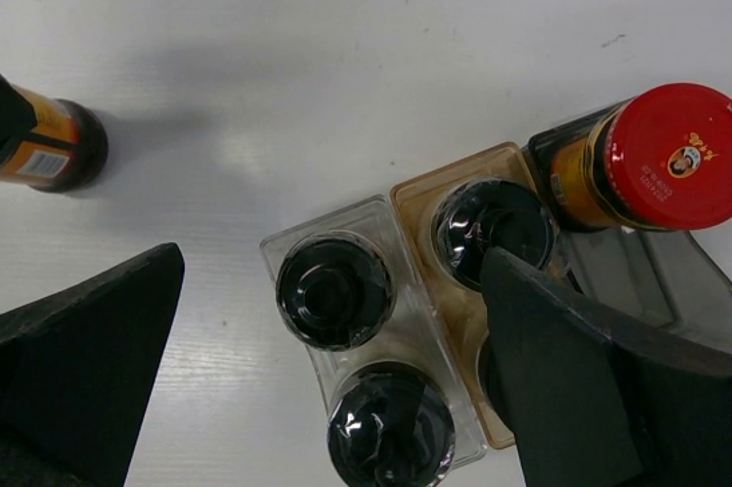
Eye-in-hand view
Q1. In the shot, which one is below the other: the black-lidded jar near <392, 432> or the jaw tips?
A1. the black-lidded jar near <392, 432>

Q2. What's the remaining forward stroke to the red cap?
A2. 0.08 m

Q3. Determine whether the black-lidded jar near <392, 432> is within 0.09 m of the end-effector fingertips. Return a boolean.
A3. false

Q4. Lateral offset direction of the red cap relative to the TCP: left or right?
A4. right

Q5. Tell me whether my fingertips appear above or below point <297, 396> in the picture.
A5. above

